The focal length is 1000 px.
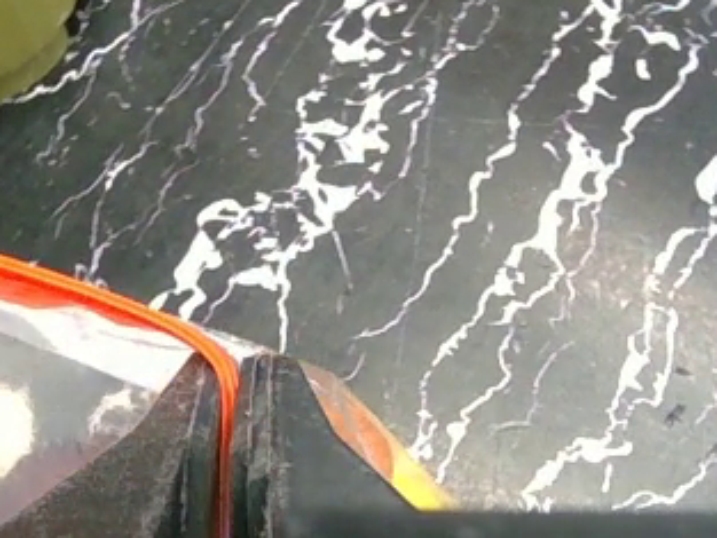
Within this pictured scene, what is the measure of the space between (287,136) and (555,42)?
139 millimetres

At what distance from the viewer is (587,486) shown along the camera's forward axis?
41.0 centimetres

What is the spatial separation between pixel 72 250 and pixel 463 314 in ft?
0.606

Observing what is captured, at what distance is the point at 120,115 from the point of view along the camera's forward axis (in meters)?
0.490

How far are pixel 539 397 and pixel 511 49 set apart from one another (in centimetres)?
17.5

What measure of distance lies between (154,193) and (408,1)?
6.39 inches

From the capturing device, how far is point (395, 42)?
49.8 cm

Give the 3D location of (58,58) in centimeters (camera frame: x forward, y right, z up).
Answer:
(50.0, -15.5, 10.9)

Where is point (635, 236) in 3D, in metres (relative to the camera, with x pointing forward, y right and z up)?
(0.451, 0.122, 0.014)

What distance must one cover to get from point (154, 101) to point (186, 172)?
0.149 feet

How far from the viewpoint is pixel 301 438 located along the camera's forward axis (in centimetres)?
11.0

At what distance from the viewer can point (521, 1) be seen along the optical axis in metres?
0.503

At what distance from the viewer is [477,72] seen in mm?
488

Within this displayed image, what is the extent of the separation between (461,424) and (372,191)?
117 millimetres

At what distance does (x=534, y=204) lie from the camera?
45.9 centimetres

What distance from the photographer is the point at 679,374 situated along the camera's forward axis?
1.398 ft

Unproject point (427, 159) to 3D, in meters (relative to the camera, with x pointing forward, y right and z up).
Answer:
(0.471, 0.031, 0.052)

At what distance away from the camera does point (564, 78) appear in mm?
484
